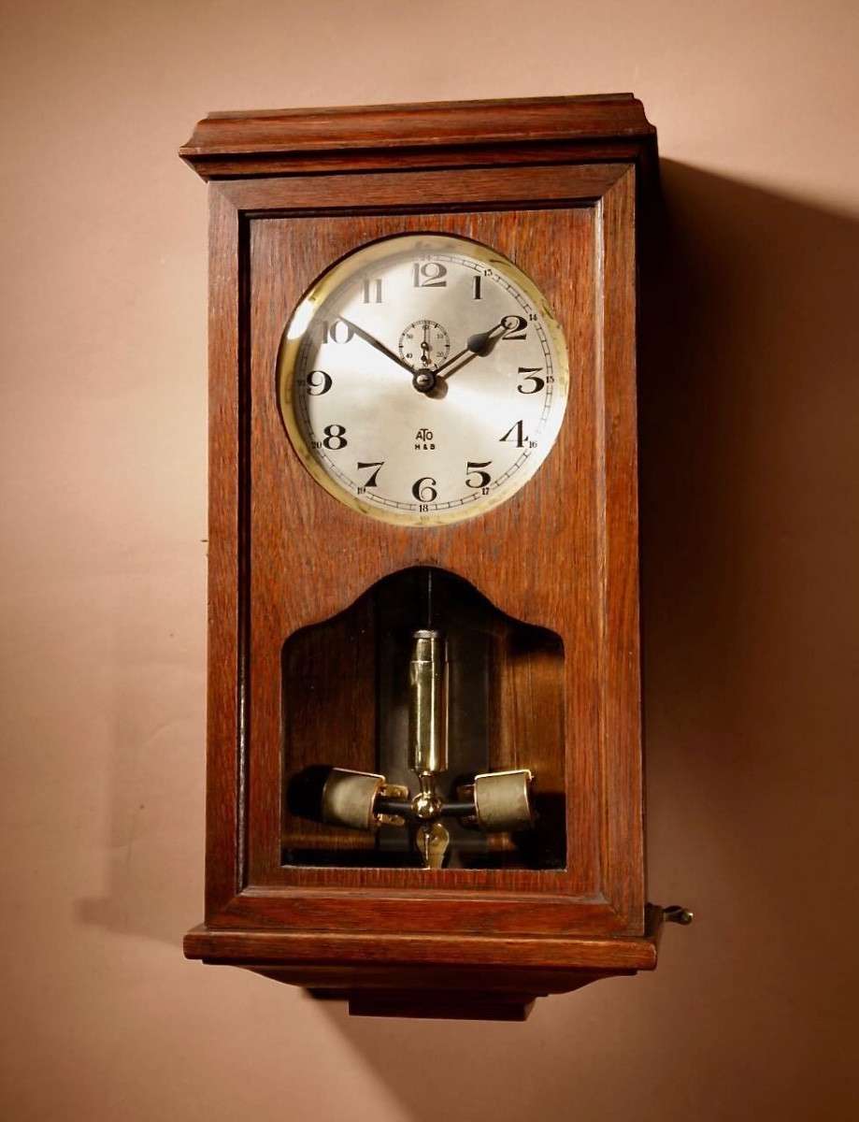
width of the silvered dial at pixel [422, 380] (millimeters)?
~152 millimeters
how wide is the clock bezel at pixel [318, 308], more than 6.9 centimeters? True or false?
true
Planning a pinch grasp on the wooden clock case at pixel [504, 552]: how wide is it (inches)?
~8.5 inches
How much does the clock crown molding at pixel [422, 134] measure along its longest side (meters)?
~0.246 meters
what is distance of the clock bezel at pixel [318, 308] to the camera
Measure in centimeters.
~115.3 centimeters
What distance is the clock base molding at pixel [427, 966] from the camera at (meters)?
~1.108 meters
